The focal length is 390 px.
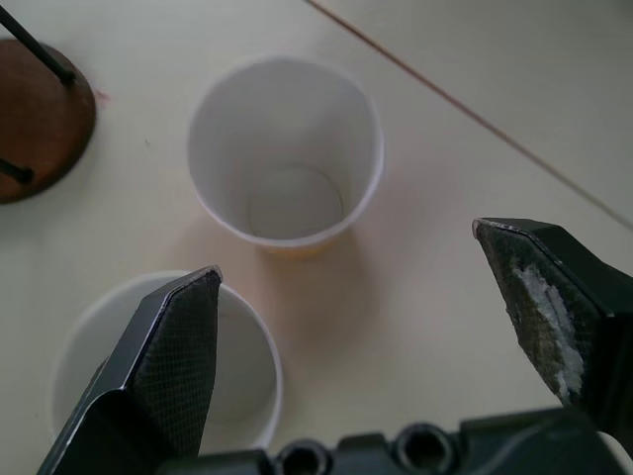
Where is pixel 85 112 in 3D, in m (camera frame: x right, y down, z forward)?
(-0.128, -0.071, 0.220)

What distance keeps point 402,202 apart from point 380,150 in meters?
0.06

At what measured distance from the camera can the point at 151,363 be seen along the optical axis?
0.216ft

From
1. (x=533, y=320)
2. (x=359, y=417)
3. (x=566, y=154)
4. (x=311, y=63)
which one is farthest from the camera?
(x=566, y=154)

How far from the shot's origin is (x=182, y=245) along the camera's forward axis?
0.684 feet

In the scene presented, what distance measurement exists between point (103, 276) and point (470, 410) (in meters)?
0.20

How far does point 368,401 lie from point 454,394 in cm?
4.5

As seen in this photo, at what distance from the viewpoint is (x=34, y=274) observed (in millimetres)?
201

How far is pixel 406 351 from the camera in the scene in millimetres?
202

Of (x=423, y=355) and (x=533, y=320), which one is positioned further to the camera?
(x=423, y=355)

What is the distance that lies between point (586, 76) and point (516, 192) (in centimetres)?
9.9

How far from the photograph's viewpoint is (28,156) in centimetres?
21.3

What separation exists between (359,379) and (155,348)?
5.87 inches

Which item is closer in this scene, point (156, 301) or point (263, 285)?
point (156, 301)

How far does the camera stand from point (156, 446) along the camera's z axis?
65mm

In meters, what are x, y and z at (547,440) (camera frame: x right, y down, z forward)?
(0.028, 0.024, 0.046)

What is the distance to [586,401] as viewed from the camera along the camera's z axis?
6.4 cm

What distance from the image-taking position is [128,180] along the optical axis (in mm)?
217

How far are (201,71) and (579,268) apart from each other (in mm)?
229

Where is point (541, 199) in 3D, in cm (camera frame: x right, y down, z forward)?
(13.6, -2.2, 22.9)

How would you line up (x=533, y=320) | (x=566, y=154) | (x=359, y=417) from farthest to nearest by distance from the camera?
(x=566, y=154) > (x=359, y=417) > (x=533, y=320)

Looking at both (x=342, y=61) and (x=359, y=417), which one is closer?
(x=359, y=417)

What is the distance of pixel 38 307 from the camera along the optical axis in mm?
197
